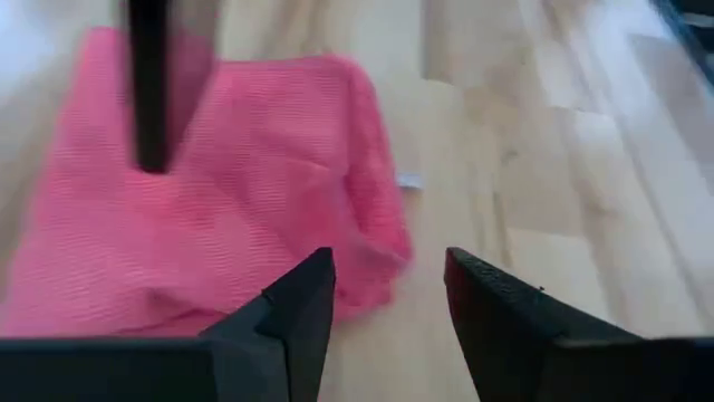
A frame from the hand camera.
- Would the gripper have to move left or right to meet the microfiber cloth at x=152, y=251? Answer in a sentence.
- To bring the tool in line with the microfiber cloth at x=152, y=251, nudge it left.
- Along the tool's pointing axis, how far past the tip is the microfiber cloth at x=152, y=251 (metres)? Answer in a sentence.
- For the fingertips to be even with the microfiber cloth at x=152, y=251, the arm must advance 0.030 metres.
